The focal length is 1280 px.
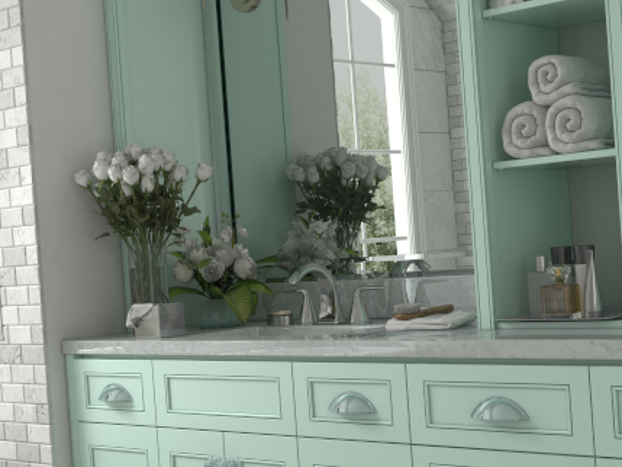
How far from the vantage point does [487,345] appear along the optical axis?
3160 mm

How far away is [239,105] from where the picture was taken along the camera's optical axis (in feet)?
15.5

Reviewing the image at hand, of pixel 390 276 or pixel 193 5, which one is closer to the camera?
pixel 390 276

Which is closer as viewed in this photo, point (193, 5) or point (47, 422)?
point (47, 422)

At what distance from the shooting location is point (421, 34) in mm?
4159

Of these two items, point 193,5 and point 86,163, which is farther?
point 193,5

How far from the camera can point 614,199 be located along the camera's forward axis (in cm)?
373

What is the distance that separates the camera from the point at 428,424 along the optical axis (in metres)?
3.30

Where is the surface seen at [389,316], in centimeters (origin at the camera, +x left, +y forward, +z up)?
(-26, 427, -28)

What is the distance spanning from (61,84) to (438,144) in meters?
1.31

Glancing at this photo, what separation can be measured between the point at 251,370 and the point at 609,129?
1.21m

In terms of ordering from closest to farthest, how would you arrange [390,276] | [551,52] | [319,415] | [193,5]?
1. [319,415]
2. [551,52]
3. [390,276]
4. [193,5]

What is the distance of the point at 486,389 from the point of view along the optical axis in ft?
10.4

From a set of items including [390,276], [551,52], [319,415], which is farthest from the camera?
[390,276]

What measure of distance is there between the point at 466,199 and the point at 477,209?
56cm

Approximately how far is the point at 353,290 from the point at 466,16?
1.20 metres

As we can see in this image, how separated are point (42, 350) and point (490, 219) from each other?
5.37 ft

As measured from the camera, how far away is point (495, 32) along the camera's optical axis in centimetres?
358

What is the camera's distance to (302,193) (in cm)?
453

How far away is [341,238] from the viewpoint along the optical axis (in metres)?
4.42

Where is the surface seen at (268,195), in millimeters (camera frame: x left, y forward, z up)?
(152, 4640, 139)

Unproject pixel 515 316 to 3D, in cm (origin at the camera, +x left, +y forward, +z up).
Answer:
(-56, 354, -23)

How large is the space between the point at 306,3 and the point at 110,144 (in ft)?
2.77
